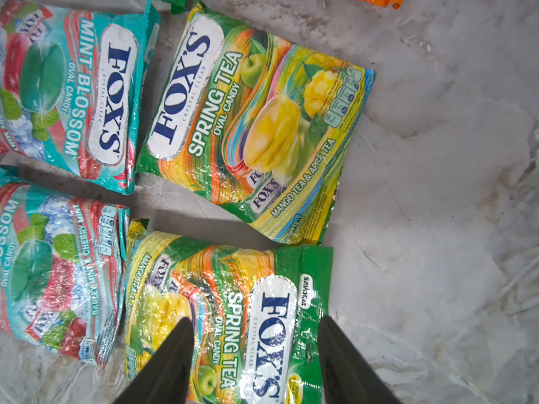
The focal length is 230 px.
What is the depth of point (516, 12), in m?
0.159
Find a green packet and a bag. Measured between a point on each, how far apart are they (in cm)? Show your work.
Green packet: pixel (262, 103), depth ≈ 15.7 cm
Bag: pixel (45, 276), depth ≈ 18.5 cm
Offset across the image ≈ 21.4 cm
Depth offset = 18.5 − 15.7 = 2.8 cm
Straight-line distance = √(offset across the image² + depth offset²) = √(21.4² + 2.8²) = 21.6 cm
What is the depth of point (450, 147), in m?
0.168
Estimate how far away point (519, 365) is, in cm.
16.5
